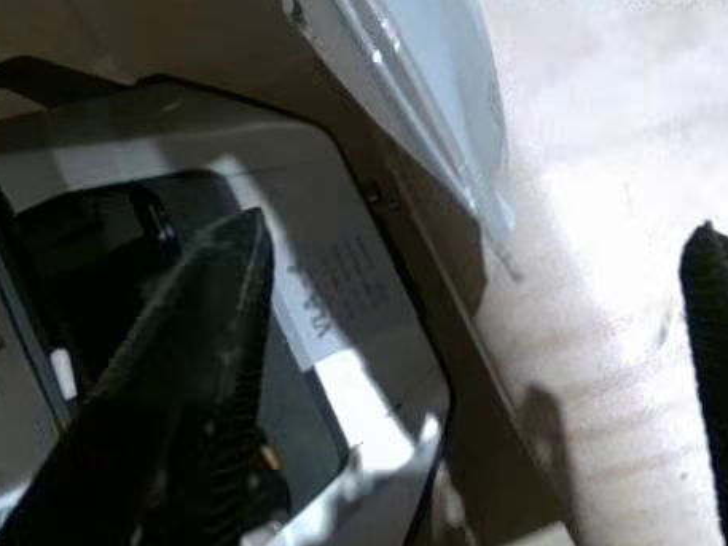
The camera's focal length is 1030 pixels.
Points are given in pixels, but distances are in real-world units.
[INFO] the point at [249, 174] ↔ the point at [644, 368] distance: 572 mm
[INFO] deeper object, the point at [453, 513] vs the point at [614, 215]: The point at [453, 513]
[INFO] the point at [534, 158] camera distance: 288 mm
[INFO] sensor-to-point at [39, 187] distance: 822 mm
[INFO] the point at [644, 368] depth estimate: 278 mm
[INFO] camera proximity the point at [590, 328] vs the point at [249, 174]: The point at [590, 328]
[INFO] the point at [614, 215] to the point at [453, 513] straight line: 774 mm
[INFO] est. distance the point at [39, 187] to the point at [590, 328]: 633 mm
